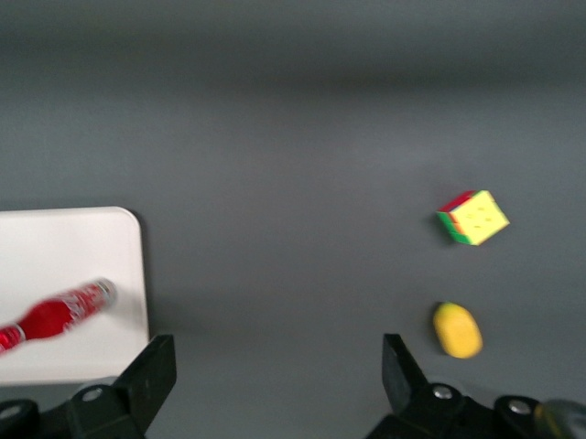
distance from camera to the surface at (207, 93)? Use centimetres. Don't use digits.
Answer: Fifty-two centimetres
How far does the camera sit from the surface at (198, 269)? Use centimetres. Don't use digits.
Answer: Fifty-three centimetres
Distance between the surface at (286, 73) and the surface at (557, 101) please
Use centimetres. Don't use digits.
Answer: Forty centimetres
Work out how far the surface at (210, 122) is from the camera's viewpoint. Use centimetres. Don't use digits.
Answer: Fifty-two centimetres
How far does the camera sit from the surface at (274, 358)? Use centimetres. Don't use digits.
Answer: Fifty-four centimetres
Depth of the surface at (86, 381) from the viewer? Use centimetres. Don't use digits.
Answer: Fifty-four centimetres
